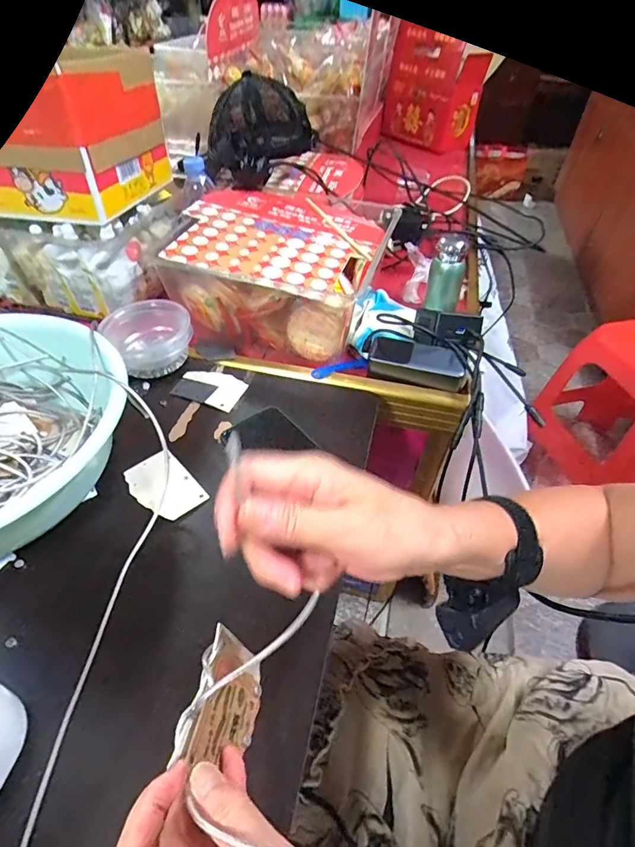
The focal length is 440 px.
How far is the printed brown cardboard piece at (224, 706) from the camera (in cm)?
28.0
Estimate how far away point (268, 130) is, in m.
0.690
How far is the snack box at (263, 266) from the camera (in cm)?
68.3
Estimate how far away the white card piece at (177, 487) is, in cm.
45.5
